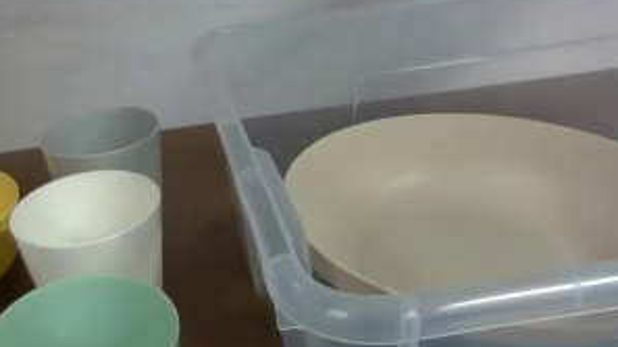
| depth to point (327, 113) | 43 cm |
| point (587, 111) z-depth | 48 cm |
| point (494, 102) distance from lens | 46 cm |
| direct distance point (494, 102)–point (103, 59) | 31 cm |
| camera depth of point (142, 185) | 34 cm |
